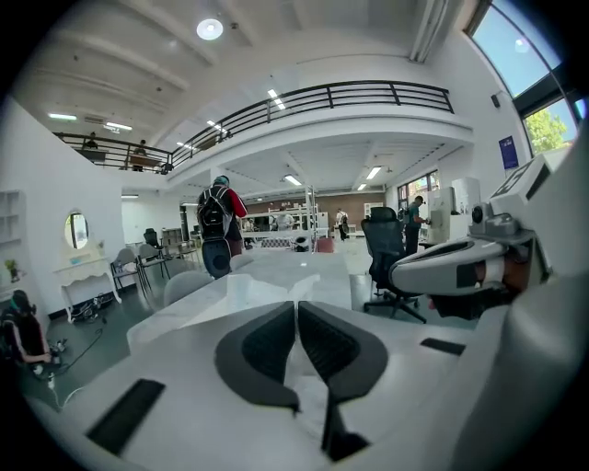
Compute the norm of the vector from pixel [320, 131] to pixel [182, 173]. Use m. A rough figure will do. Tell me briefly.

Straight-line distance, pixel [320, 131] to pixel [182, 173]: 3.8 metres.

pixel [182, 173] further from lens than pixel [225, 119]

Yep.

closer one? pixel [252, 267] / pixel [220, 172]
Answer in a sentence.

Comparing pixel [252, 267] with pixel [220, 172], the nearer to the camera is pixel [252, 267].

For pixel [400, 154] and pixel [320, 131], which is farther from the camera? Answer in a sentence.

Seen from the camera, of pixel [400, 154] and pixel [320, 131] the further one is pixel [400, 154].

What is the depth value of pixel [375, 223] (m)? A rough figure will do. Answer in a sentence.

The camera is separated from pixel [375, 223] by 1.4 metres.

